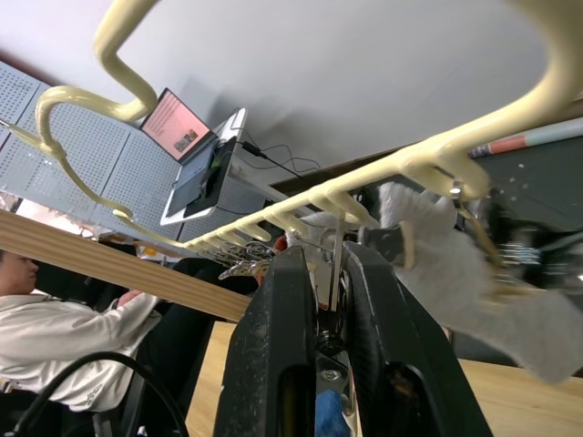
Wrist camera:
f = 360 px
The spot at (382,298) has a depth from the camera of 0.071 metres.
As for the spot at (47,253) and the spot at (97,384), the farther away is the spot at (97,384).
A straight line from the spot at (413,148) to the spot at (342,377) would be 0.059 metres long.
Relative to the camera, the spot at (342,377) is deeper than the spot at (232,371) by 0.026 metres.
